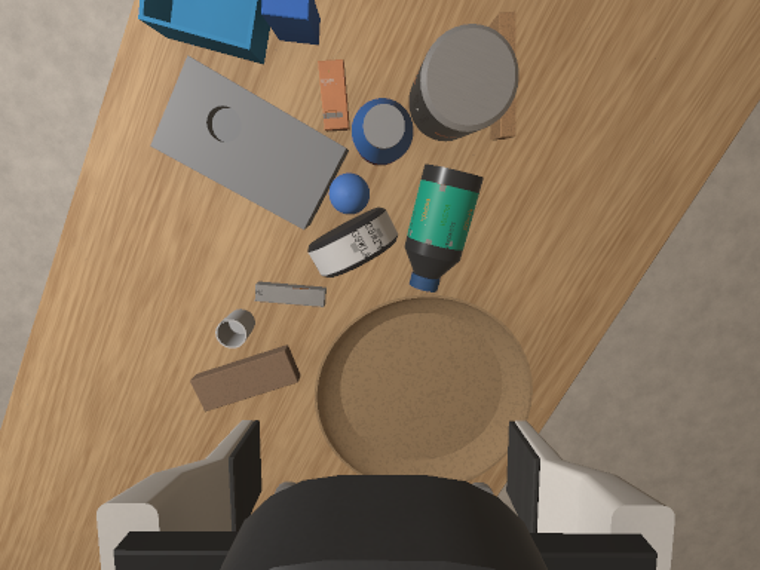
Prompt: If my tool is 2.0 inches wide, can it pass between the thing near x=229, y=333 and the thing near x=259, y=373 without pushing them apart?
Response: No.

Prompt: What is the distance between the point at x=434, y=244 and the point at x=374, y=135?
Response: Roughly 5.0 inches.

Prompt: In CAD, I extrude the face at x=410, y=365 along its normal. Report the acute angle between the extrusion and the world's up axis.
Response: Roughly 0 deg.

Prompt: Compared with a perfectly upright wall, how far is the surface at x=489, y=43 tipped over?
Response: Roughly 89 deg.

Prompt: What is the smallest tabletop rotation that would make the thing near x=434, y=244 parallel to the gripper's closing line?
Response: Roughly 77 deg.

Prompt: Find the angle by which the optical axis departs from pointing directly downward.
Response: Roughly 15 deg.

